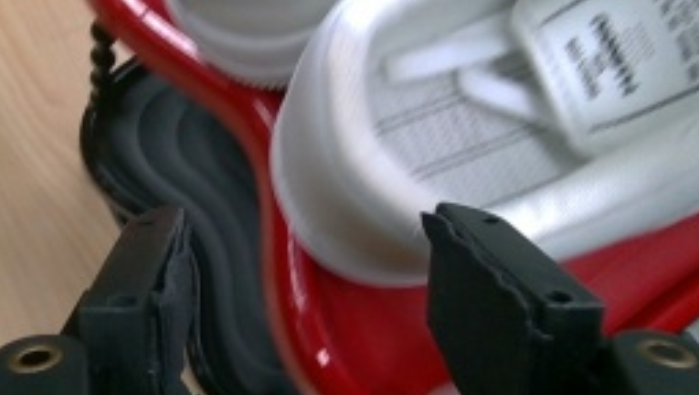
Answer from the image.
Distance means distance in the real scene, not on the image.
<question>Distance from the spot at pixel <163, 371> to the spot at pixel <390, 393>? No need to be exact. Tell me briefly.</question>
<answer>I'd say 154mm.</answer>
<question>Distance from the spot at pixel <330, 363> to the spot at pixel <185, 39>? No need to be exact. Tell me briefly.</question>
<answer>I'd say 133mm.</answer>
<question>Distance from the spot at pixel <237, 275> to the spot at pixel <17, 105>? No need to be exact. Tell me briefly.</question>
<answer>I'd say 269mm.</answer>
<question>farther from camera: the spot at pixel <163, 371> or the spot at pixel <390, 393>? Tell me briefly.</question>
<answer>The spot at pixel <390, 393> is the more distant one.</answer>
<question>Need the closer of the spot at pixel <185, 39> and the spot at pixel <237, 275> to the camera. Tell me briefly.</question>
<answer>The spot at pixel <185, 39> is nearer.</answer>
<question>500mm: is the spot at pixel <330, 363> farther than that from the camera? (yes/no)</question>
<answer>no</answer>
<question>Which is at less depth: the spot at pixel <17, 105> or the spot at pixel <119, 198>? Tell me briefly.</question>
<answer>The spot at pixel <119, 198> sits closer.</answer>
